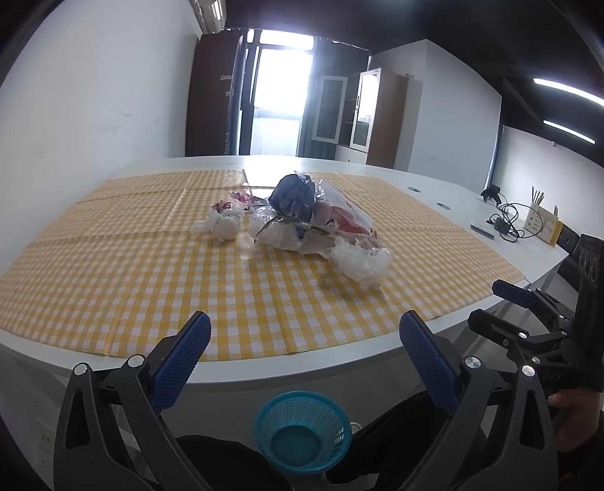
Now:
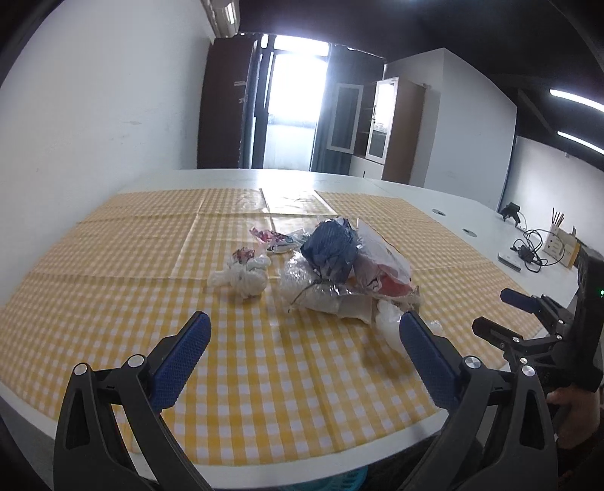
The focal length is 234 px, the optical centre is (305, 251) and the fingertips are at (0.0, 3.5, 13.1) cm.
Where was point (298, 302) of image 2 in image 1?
[263, 237]
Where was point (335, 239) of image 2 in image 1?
[295, 187]
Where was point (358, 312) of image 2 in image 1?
[317, 249]
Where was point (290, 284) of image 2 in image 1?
[257, 222]
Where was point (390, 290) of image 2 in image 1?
[346, 231]
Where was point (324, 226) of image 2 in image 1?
[286, 178]
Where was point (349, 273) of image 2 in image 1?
[310, 218]
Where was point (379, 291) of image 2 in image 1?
[335, 230]
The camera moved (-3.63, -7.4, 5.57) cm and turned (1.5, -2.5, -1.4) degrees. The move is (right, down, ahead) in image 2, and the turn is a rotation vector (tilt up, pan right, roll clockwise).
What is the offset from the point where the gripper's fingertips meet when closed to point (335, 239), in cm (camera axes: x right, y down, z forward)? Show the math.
Match in image 1: (295, 187)
Lens distortion: small
Without the rotation = (295, 187) rotated by (-1.5, 2.5, 1.4) degrees = (307, 193)
Shift in y = 193 - 239 = -46 px
Pixels from centre = 193 - 251 = -58 px
Depth = (focal length * move down - pixels from centre * move ahead) / shift = (234 * (-7.4) - (-58) * 5.57) / (-46) = (-1731.6 - (-323.06)) / (-46) = -1408.54 / (-46) = 30.6 cm
Right of the camera = (x - centre x) * depth / focal length = (335 - 305) * 30.6 / 234 = 3.9 cm
Down from the camera = (y - centre y) * depth / focal length = (239 - 251) * 30.6 / 234 = -1.6 cm
From the fingertips = (right, down, depth) - fingertips = (3.9, -1.6, 30.6) - (0.0, 3.5, 13.1) = (3.9, -5.1, 17.5) cm
Would the fingertips close on that exact spot? no
